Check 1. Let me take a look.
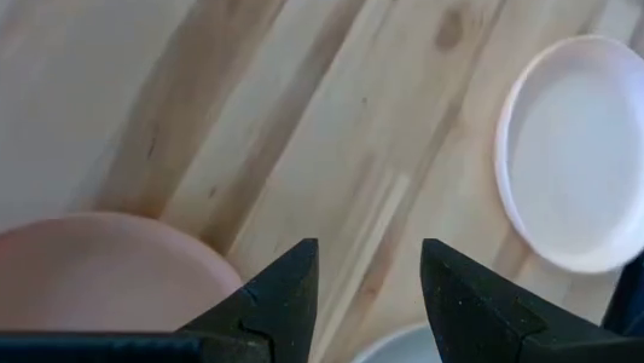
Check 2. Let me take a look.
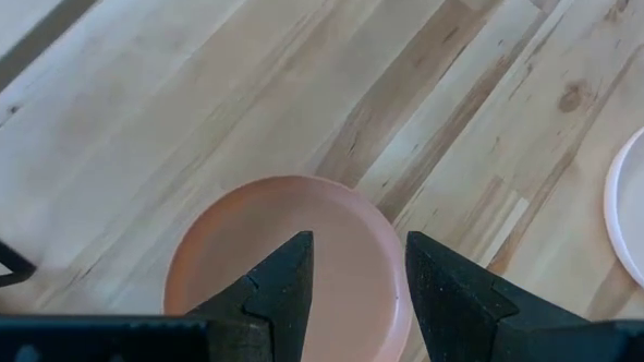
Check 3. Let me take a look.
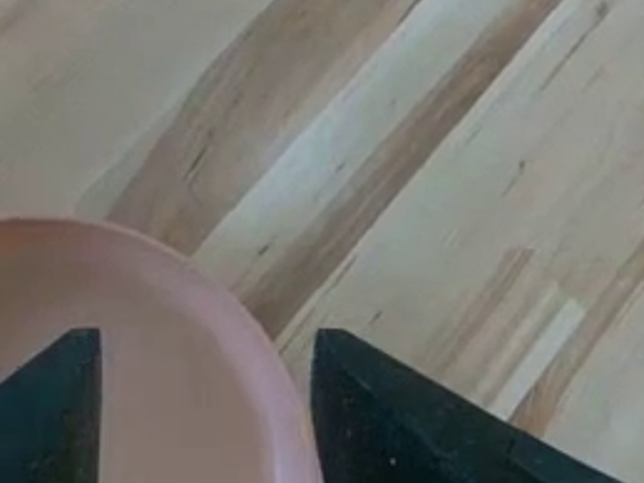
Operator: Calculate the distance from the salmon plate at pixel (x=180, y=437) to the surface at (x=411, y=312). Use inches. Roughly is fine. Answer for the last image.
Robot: approximately 4 inches
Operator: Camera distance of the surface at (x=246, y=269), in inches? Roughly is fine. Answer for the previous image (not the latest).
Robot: approximately 11 inches
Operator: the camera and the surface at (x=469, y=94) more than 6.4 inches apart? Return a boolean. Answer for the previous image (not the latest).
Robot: true
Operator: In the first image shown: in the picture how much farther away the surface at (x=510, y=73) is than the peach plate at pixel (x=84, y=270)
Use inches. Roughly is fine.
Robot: approximately 3 inches
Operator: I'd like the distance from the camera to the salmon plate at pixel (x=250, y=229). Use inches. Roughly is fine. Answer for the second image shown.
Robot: approximately 11 inches
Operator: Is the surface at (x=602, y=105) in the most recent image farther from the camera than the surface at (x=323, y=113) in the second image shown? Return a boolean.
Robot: true
